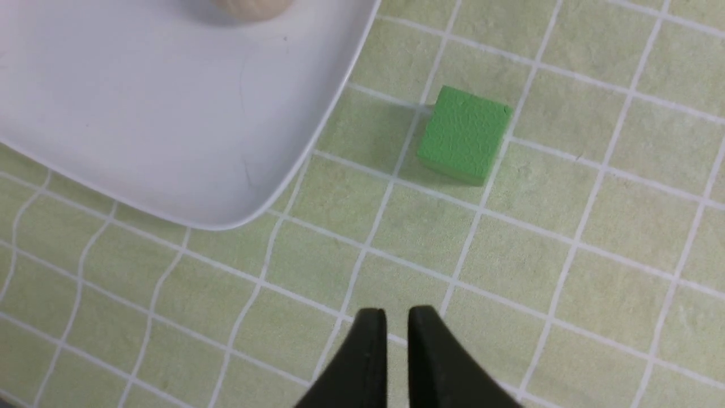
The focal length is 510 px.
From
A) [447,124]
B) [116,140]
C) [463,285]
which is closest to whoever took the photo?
[447,124]

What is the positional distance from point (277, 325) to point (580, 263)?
15.9 cm

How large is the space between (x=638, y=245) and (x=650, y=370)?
6.0 centimetres

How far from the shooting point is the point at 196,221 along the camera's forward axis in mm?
265

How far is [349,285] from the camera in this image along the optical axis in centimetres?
27.2

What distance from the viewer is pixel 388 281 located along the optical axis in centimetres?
26.9

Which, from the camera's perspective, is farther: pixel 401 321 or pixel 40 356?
pixel 40 356

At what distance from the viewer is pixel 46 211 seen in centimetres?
30.1

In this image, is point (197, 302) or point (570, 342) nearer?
point (570, 342)

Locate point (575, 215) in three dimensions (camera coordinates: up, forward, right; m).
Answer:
(-0.001, 0.260, 0.102)

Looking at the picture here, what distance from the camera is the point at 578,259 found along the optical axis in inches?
10.13

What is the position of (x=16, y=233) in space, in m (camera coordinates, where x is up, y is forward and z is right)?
(-0.012, 0.303, -0.209)

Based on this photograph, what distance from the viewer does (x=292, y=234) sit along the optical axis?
279 millimetres

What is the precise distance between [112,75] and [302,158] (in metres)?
0.129

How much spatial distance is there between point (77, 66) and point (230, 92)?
9.6 cm

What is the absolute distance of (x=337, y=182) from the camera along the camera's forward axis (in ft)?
0.917

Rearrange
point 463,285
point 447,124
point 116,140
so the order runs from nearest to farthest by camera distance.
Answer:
1. point 447,124
2. point 463,285
3. point 116,140

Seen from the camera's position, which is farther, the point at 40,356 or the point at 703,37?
the point at 40,356

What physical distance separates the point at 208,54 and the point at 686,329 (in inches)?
11.21

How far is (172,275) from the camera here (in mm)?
285

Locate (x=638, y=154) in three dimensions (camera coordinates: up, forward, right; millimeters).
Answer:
(29, 258, 132)

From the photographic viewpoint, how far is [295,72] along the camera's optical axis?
28.1cm

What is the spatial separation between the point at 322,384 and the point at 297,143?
0.651 ft
